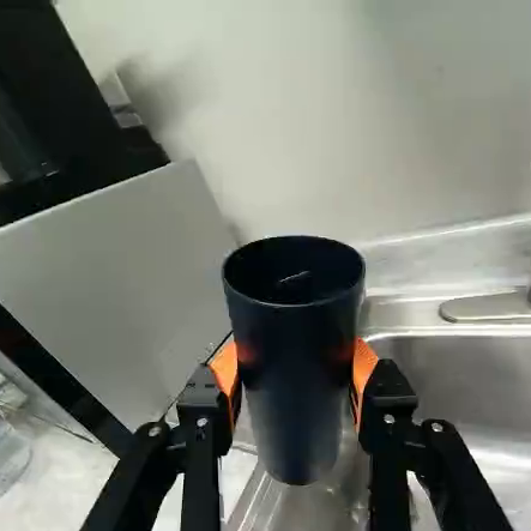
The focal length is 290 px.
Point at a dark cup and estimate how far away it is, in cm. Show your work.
Pixel: (264, 276)
Edge pixels: (293, 236), (293, 483)
Span in pixels = 483 − 236 = 247 px
True span ≈ 14.6 cm
Distance = focal length × true span / span in pixels = 290 × 14.6 / 247 = 17.1 cm
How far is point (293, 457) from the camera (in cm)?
16.1
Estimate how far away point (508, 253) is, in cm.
42.0
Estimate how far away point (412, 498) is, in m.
0.41
